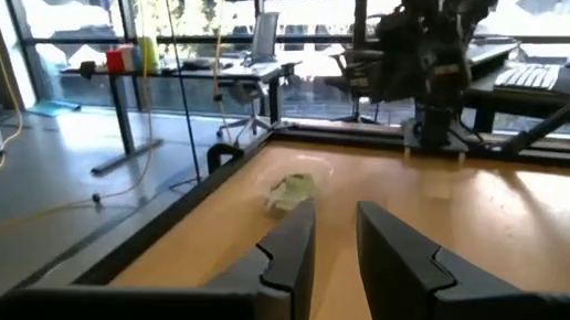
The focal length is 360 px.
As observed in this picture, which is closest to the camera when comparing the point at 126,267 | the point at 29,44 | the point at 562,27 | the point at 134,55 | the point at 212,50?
the point at 126,267

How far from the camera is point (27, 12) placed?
375.3cm

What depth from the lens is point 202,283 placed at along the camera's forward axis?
1.353 feet

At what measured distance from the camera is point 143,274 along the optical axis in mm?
428

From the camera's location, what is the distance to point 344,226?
0.51 m

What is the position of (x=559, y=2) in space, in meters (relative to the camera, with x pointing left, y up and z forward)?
(-2.029, 1.164, 2.538)

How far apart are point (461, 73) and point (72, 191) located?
2.45 m

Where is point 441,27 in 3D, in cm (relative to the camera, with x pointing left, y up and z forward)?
(-23.7, 20.1, 52.9)

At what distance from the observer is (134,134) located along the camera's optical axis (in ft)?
10.51

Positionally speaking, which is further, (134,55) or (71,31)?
(71,31)

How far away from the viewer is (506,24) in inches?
105.27

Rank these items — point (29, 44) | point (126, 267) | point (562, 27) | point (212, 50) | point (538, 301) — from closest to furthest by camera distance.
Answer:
point (538, 301) → point (126, 267) → point (562, 27) → point (212, 50) → point (29, 44)

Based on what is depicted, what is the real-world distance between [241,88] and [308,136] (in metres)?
1.89

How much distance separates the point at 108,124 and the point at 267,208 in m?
3.50

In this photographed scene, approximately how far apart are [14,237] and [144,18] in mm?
2287

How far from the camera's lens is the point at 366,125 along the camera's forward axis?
0.88 meters

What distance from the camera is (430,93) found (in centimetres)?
52.0

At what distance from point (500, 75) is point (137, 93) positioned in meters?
3.25

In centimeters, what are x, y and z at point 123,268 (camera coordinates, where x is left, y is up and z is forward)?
(19.4, -13.1, 43.6)

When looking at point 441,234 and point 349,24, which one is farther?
point 349,24

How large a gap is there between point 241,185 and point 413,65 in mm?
346

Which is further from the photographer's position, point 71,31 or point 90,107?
point 90,107

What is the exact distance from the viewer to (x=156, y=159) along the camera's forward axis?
277.2 centimetres
